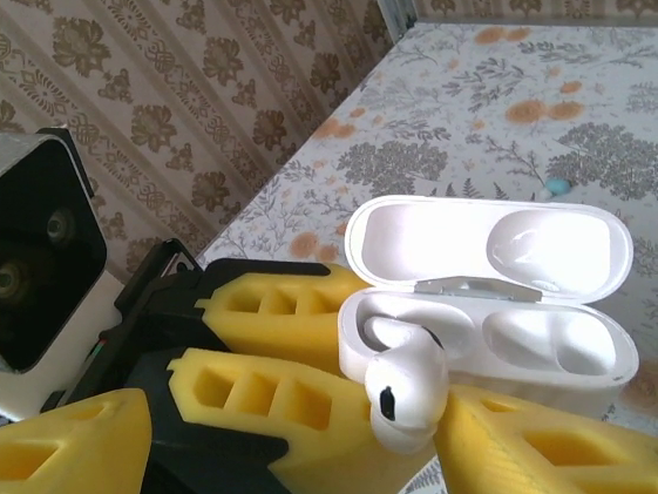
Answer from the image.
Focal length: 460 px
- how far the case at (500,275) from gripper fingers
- 5 cm.
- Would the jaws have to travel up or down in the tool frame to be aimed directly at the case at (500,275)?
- Up.
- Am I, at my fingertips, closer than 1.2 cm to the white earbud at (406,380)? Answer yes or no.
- No.
